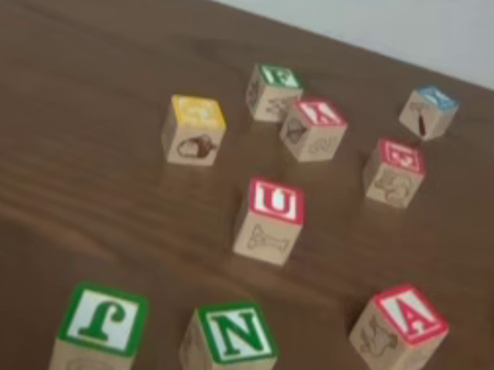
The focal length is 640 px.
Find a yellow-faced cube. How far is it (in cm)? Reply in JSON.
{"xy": [195, 126], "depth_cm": 38.4}
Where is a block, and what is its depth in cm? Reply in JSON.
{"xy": [103, 325], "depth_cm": 24.9}
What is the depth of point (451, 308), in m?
0.362
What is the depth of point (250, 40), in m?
0.573
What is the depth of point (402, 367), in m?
0.301
